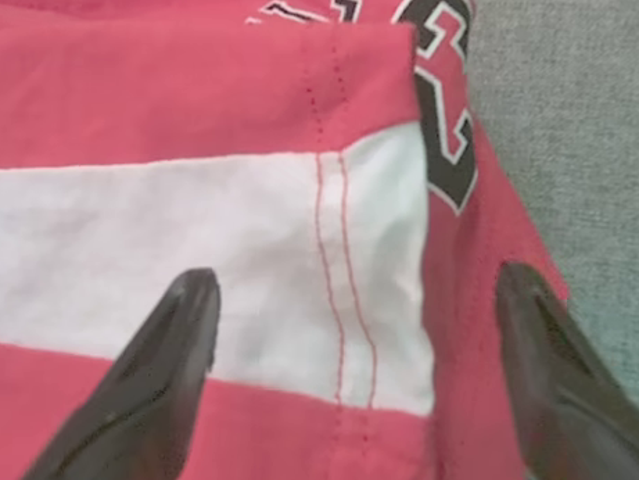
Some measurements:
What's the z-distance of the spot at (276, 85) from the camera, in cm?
11.6
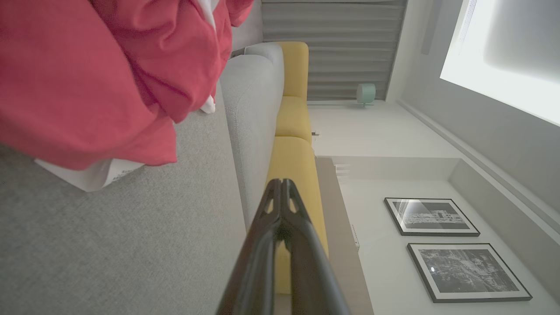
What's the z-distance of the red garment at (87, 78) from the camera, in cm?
8.3
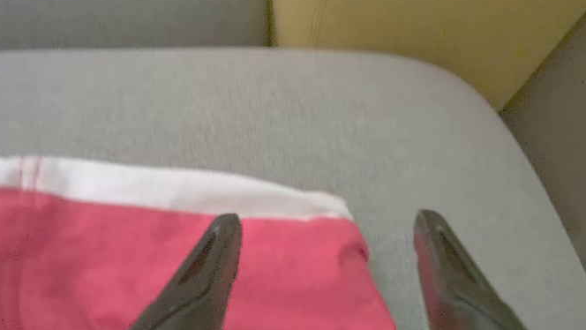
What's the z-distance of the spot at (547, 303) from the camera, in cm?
23.1
